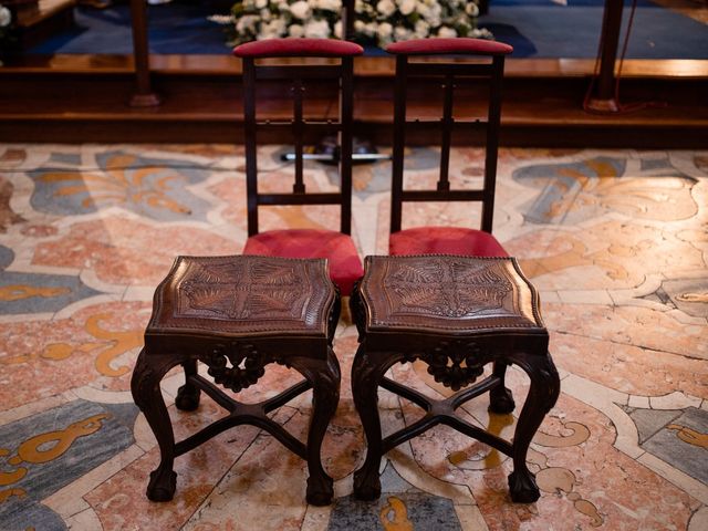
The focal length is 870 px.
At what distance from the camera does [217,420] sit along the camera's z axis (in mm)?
2400

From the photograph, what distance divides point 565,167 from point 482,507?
2732 millimetres

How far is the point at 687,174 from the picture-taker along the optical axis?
177 inches

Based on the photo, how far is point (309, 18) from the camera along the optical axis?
5.16 meters

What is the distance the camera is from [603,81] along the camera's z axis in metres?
5.02

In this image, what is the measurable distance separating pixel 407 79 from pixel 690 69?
3258mm

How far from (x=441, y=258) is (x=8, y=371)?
4.76ft

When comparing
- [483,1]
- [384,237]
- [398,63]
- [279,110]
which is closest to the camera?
[398,63]

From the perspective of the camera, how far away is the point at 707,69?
5.35 meters

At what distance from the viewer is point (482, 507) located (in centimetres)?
225

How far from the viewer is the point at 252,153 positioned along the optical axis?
278 cm

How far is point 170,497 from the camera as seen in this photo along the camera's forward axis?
2.26 m

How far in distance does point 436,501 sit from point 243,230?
189 centimetres

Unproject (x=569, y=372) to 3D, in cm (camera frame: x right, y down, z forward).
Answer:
(70, 35, 283)

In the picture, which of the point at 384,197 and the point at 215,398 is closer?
the point at 215,398

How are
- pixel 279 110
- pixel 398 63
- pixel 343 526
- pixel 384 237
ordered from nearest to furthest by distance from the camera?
1. pixel 343 526
2. pixel 398 63
3. pixel 384 237
4. pixel 279 110

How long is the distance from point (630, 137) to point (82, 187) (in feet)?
9.72

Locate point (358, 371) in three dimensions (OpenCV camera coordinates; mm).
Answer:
(12, 254, 2098)

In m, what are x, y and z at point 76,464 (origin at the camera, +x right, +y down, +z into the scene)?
(-0.76, 0.54, 2.39)

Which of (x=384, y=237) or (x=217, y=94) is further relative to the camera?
(x=217, y=94)

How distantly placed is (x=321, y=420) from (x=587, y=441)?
2.75 ft

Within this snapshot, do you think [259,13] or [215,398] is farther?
[259,13]

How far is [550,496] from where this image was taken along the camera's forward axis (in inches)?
90.0
